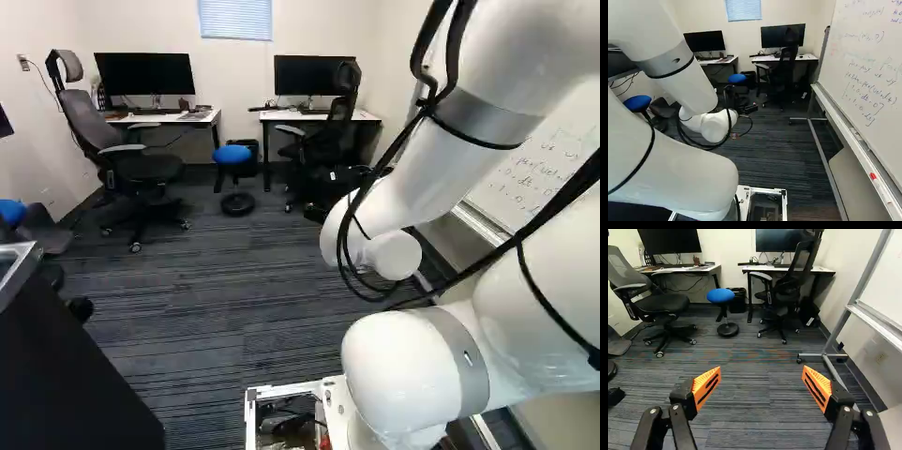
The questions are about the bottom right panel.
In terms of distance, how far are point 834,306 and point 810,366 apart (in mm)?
910

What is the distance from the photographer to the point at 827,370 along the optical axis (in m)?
1.192

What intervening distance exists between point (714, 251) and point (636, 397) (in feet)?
6.902

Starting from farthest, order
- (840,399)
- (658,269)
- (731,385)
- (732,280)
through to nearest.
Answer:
(732,280) > (658,269) > (731,385) > (840,399)

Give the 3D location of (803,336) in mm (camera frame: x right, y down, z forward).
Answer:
(671, -123, 1647)

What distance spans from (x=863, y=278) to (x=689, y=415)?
1.104m

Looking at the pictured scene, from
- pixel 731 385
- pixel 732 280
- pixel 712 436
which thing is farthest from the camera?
pixel 732 280

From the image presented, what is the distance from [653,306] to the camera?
3.575 feet

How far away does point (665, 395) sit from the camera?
98.1cm

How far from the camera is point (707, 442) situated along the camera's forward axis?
0.744 metres

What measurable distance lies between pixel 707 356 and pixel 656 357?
0.616m

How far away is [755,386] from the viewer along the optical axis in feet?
3.454

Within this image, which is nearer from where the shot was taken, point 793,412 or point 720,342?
point 793,412

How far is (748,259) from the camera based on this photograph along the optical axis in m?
1.766

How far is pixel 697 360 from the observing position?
128.3cm

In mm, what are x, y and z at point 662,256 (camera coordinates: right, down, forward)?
(-1570, -1430, 1750)

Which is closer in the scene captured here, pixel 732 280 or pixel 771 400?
pixel 771 400

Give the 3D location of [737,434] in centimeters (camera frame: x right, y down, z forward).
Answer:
(-15.4, 64.8, 78.2)

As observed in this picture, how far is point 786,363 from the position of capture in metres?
1.260

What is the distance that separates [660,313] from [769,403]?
4.454ft

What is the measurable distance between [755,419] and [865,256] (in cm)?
180.3

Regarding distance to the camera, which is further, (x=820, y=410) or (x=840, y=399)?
(x=820, y=410)

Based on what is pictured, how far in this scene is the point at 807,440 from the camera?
755 millimetres
